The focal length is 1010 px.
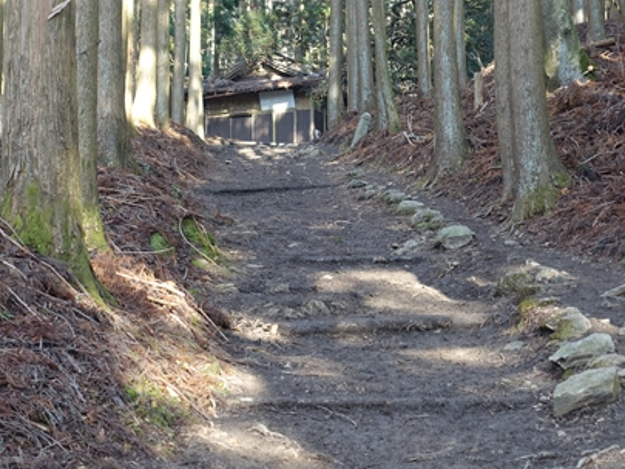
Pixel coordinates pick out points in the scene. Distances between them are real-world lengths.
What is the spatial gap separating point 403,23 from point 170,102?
833cm

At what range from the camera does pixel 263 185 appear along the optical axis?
57.9 ft

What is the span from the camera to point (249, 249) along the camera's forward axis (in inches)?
464

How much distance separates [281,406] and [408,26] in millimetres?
28037

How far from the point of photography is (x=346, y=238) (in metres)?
12.5

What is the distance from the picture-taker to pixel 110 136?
12.0 metres

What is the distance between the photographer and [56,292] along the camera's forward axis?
649 centimetres

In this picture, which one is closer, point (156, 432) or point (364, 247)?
point (156, 432)

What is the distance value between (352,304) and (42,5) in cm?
404

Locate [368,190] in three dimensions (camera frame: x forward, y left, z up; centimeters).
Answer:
(1586, -87, 69)

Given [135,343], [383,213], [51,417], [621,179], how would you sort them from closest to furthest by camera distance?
[51,417], [135,343], [621,179], [383,213]

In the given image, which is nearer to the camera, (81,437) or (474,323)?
(81,437)

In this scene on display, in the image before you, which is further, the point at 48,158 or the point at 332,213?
the point at 332,213

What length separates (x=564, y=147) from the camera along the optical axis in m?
13.2

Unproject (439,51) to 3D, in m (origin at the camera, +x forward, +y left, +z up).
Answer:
(15.71, -1.98, 2.85)

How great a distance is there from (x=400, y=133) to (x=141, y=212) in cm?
1151

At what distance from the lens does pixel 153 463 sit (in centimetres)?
556

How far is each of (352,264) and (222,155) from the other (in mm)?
14938

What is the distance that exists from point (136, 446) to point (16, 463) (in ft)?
3.05

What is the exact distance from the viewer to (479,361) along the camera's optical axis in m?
7.82

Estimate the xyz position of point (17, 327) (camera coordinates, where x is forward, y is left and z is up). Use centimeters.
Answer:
(577, 167, -53)

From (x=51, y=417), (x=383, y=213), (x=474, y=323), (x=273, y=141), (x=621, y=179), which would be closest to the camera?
(x=51, y=417)

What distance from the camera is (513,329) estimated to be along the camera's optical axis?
837cm
